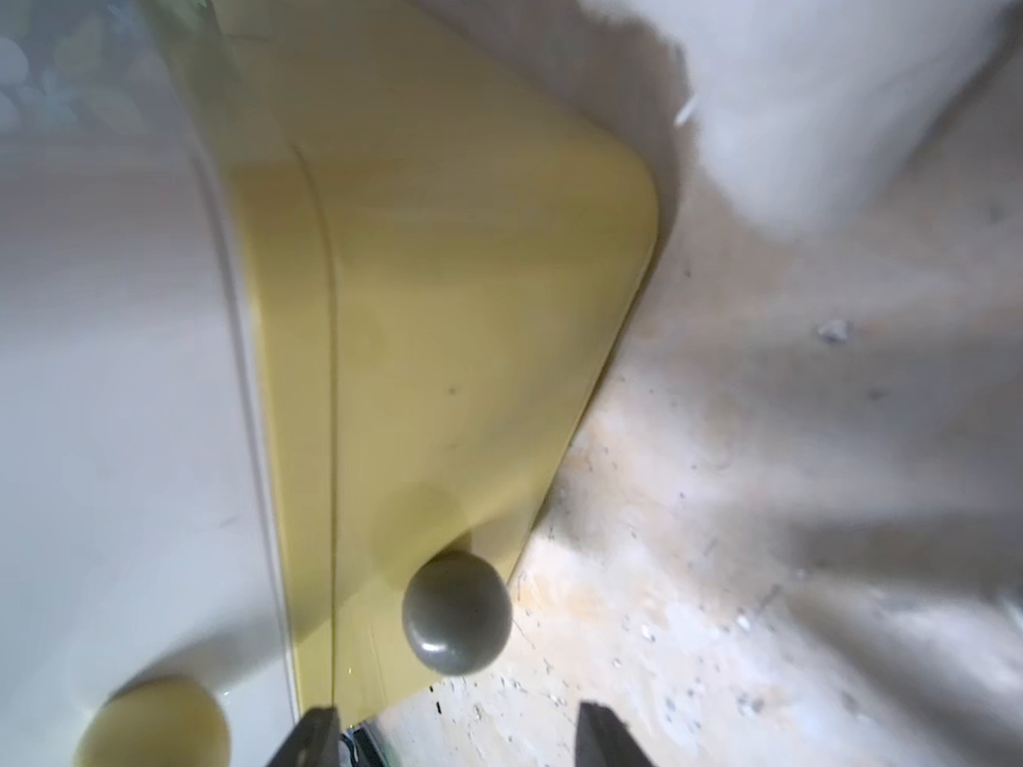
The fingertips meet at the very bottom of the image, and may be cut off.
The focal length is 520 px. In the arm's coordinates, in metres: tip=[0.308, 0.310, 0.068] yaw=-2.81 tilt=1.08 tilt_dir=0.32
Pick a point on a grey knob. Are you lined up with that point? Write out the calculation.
Grey knob: pixel (457, 613)
Going straight down, the gripper lands at: (666, 625)
Error right in the picture ~ -0.023 m
Error up in the picture ~ 0.001 m
Picture right, in the arm's axes = (cos(yaw), sin(yaw)) = (cos(-2.81), sin(-2.81)) = (-0.946, -0.326)
Picture up, in the arm's axes = (-sin(yaw), cos(yaw)) = (0.326, -0.946)
Move = error right * picture right + error up * picture up = -0.023 * (-0.946, -0.326) + 0.001 * (0.326, -0.946) = (0.022, 0.007) m
New position = tip + move = (0.308, 0.310) + (0.022, 0.007) = (0.330, 0.317) m
Distance to move = sqrt(0.022**2 + 0.007**2) = 0.023 m
Lined up (within 0.02 m)? 0.023 >= 0.02, so no
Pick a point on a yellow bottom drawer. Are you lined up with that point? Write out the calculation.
Yellow bottom drawer: pixel (440, 347)
Going straight down, the gripper lands at: (666, 625)
Error right in the picture ~ -0.013 m
Error up in the picture ~ 0.064 m
Picture right, in the arm's axes = (cos(yaw), sin(yaw)) = (cos(-2.81), sin(-2.81)) = (-0.946, -0.326)
Picture up, in the arm's axes = (-sin(yaw), cos(yaw)) = (0.326, -0.946)
Move = error right * picture right + error up * picture up = -0.013 * (-0.946, -0.326) + 0.064 * (0.326, -0.946) = (0.033, -0.056) m
New position = tip + move = (0.308, 0.310) + (0.033, -0.056) = (0.341, 0.254) m
Distance to move = sqrt(0.033**2 + (-0.056)**2) = 0.065 m
Lined up (within 0.02 m)? 0.065 >= 0.02, so no
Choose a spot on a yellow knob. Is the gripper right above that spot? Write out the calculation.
Yellow knob: pixel (154, 764)
Going straight down, the gripper lands at: (666, 625)
Error right in the picture ~ -0.028 m
Error up in the picture ~ -0.010 m
Picture right, in the arm's axes = (cos(yaw), sin(yaw)) = (cos(-2.81), sin(-2.81)) = (-0.946, -0.326)
Picture up, in the arm's axes = (-sin(yaw), cos(yaw)) = (0.326, -0.946)
Move = error right * picture right + error up * picture up = -0.028 * (-0.946, -0.326) + (-0.010) * (0.326, -0.946) = (0.023, 0.019) m
New position = tip + move = (0.308, 0.310) + (0.023, 0.019) = (0.331, 0.329) m
Distance to move = sqrt(0.023**2 + 0.019**2) = 0.030 m
Lined up (within 0.02 m)? 0.030 >= 0.02, so no
